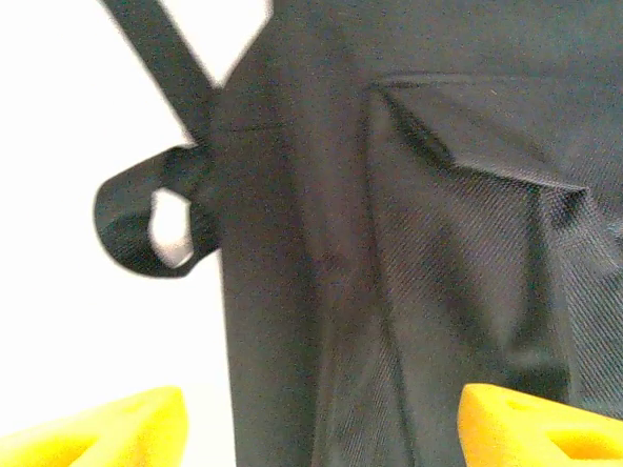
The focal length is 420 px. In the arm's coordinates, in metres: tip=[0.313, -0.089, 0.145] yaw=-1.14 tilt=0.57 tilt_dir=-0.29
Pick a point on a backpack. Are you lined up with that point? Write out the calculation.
Backpack: pixel (417, 178)
Where the gripper would land: (241, 323)
Error right in the image: about 0.051 m
Error up in the image: about 0.057 m
Image right, in the arm's axes = (cos(yaw), sin(yaw)) = (cos(-1.14), sin(-1.14)) = (0.418, -0.909)
Image up, in the arm's axes = (-sin(yaw), cos(yaw)) = (0.909, 0.418)
Move = error right * image right + error up * image up = 0.051 * (0.418, -0.909) + 0.057 * (0.909, 0.418) = (0.073, -0.023) m
New position = tip + move = (0.313, -0.089) + (0.073, -0.023) = (0.386, -0.112) m
Length of the move = sqrt(0.073^2 + (-0.023)^2) = 0.077 m
Lined up (within 0.02 m)? 0.077 >= 0.02, so no
